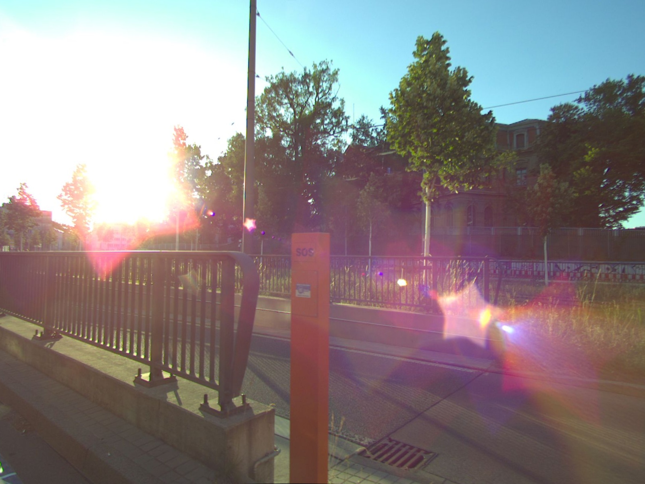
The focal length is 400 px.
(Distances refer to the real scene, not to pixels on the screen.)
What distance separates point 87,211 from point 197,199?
9150mm

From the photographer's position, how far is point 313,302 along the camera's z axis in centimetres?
879

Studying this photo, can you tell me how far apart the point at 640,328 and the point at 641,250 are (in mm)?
28860

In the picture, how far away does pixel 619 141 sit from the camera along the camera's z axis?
127ft

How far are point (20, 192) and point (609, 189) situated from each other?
53018mm

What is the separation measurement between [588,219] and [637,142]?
7.85 m

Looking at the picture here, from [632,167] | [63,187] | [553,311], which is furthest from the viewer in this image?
[632,167]

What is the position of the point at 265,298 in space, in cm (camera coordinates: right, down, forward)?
(-138, 132, 954)

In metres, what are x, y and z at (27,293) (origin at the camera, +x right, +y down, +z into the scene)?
(-3.89, 0.66, 5.03)

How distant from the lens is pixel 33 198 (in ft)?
92.7

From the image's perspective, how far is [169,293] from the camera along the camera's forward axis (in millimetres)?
11967

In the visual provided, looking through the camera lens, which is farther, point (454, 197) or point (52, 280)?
point (454, 197)

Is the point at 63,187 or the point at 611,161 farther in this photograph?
the point at 611,161

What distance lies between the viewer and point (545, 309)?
10.5 m

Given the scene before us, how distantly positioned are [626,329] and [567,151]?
42.1m

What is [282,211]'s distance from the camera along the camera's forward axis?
45603mm

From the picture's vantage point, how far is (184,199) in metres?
15.4

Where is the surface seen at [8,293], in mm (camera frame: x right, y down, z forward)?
(-4500, 722, 5454)

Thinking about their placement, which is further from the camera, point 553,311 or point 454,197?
point 454,197

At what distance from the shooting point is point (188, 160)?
1498 centimetres

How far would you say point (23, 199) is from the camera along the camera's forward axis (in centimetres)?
2764

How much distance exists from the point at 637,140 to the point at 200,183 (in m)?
40.7

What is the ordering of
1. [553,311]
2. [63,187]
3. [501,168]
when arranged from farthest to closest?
[63,187]
[553,311]
[501,168]
